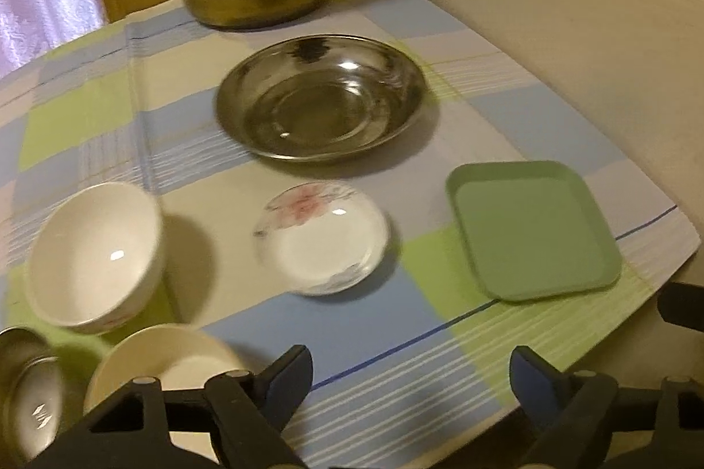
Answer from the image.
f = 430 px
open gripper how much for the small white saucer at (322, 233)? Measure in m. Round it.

0.09 meters

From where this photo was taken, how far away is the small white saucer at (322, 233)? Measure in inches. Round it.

13 inches

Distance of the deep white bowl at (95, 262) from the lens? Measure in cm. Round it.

27 centimeters

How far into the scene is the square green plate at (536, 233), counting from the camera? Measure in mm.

359 millimeters

